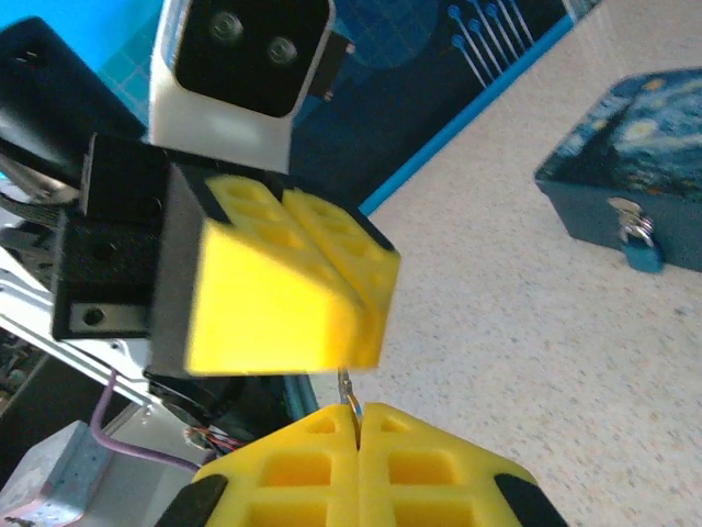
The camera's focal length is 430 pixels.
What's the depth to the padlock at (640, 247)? About 309 millimeters
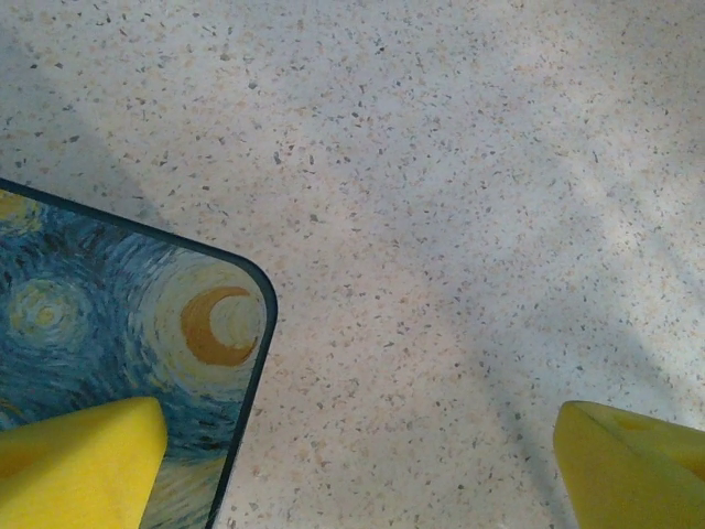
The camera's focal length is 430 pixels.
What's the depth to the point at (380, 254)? About 207 millimeters
